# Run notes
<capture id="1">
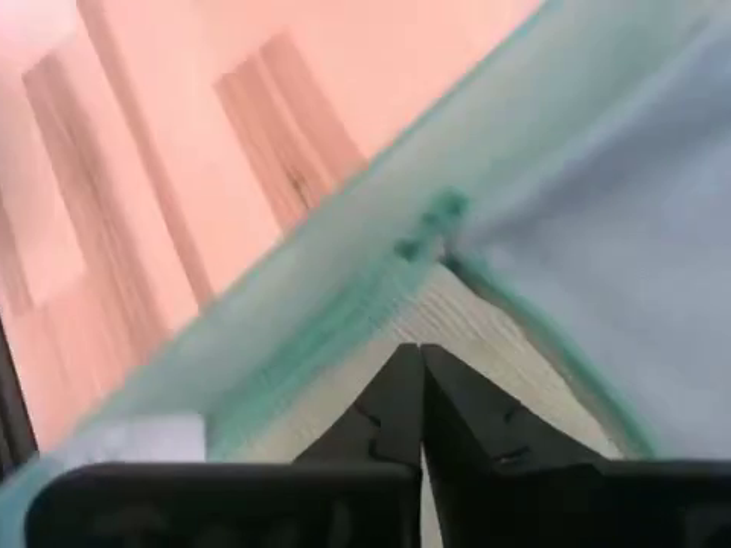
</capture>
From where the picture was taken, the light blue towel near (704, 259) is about 14 centimetres away.
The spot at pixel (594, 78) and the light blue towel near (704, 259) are 6 centimetres apart.
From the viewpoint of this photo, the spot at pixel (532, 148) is 16 centimetres away.
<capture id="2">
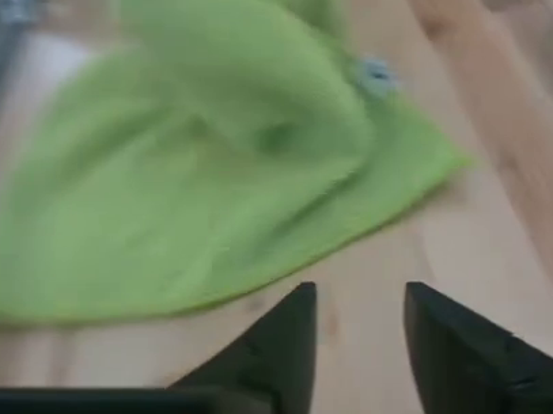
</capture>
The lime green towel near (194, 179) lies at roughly 26 centimetres from the camera.
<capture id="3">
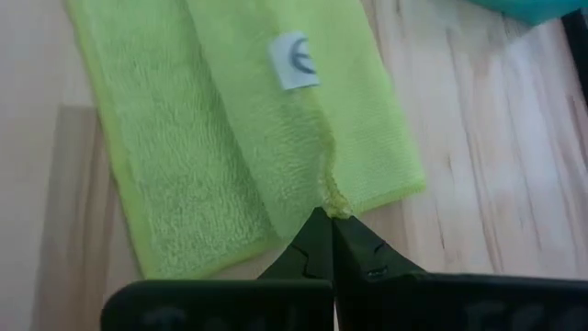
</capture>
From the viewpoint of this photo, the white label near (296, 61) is 13 centimetres away.
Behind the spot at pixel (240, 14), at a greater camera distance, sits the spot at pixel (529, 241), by 10 centimetres.
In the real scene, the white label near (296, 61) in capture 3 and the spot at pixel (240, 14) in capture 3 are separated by 3 centimetres, point to point.
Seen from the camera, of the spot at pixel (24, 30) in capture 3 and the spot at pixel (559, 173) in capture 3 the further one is the spot at pixel (559, 173) in capture 3.
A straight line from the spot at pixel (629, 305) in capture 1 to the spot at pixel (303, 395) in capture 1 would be 11 centimetres long.
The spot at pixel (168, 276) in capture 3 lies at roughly 11 centimetres from the camera.
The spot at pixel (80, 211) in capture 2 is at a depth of 26 centimetres.
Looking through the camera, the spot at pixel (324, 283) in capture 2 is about 19 centimetres away.
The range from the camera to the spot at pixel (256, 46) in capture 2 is 18 centimetres.
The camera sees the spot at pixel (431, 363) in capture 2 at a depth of 8 centimetres.
